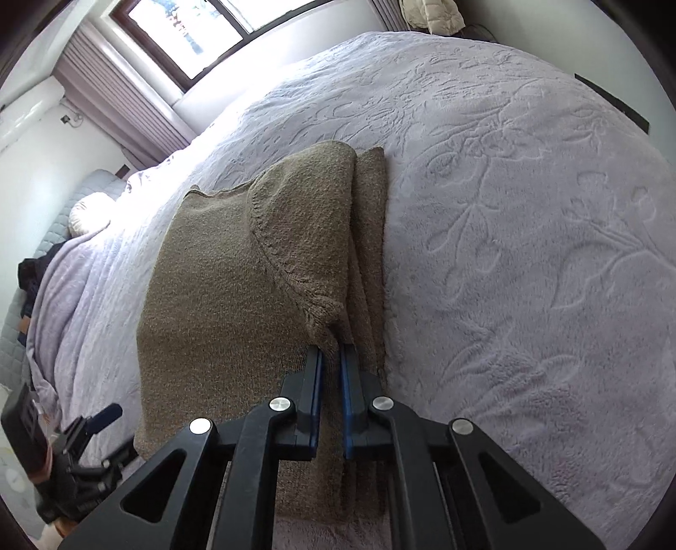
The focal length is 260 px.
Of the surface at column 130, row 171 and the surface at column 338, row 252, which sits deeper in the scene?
The surface at column 130, row 171.
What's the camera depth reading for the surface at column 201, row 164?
61.5 centimeters.
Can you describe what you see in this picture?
A folded brown knit garment lies on a bed with a pale, leaf-patterned plush cover, with a black gripper's jaws at its near side and a window in the background.
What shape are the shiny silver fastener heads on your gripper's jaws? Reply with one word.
Round
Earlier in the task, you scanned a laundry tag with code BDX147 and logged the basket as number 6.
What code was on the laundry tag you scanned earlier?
The laundry tag's code was BDX147.
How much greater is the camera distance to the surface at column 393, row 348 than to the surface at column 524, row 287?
3.1 centimeters.
